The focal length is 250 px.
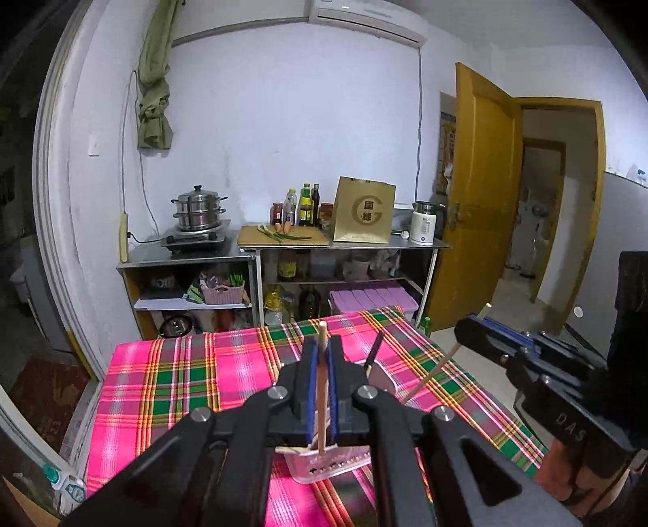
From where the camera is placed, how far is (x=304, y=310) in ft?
5.624

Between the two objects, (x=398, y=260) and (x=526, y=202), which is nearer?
(x=398, y=260)

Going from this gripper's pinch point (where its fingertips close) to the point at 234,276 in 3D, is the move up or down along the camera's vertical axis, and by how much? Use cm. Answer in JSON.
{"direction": "up", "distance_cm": 4.4}

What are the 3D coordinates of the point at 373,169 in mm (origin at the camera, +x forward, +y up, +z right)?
(1536, 734, 357)

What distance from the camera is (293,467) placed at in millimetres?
276

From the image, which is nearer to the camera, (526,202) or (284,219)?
(284,219)

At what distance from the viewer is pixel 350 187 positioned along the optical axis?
1127mm

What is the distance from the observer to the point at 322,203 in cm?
155.7

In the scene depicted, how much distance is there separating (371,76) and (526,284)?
349.0 cm

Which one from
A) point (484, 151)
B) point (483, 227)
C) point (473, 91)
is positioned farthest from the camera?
point (483, 227)

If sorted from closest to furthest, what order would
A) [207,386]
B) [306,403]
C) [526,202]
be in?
[306,403] → [207,386] → [526,202]

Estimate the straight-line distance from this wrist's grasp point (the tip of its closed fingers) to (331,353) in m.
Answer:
0.028

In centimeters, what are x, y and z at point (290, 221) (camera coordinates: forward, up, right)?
(152.0, 35.7, -18.9)

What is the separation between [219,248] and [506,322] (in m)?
2.460

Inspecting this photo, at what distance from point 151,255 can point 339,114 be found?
137.7 centimetres

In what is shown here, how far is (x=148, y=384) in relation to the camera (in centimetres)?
38.4

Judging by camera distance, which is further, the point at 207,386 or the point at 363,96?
the point at 363,96

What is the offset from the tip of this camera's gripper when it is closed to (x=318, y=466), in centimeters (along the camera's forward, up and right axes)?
(12.7, -21.0, -0.2)

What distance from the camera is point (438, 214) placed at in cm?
128.0

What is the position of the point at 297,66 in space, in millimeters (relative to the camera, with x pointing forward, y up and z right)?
(1135, 1330, -147)

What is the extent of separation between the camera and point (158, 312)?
1274mm

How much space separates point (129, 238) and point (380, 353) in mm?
1261

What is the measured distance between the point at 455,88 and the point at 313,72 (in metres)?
1.155

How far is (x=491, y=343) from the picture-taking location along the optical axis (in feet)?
0.372

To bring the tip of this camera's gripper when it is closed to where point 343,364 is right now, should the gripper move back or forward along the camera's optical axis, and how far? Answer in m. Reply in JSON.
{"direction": "back", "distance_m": 0.035}

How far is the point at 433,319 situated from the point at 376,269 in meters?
0.575

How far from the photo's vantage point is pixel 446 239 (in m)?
1.415
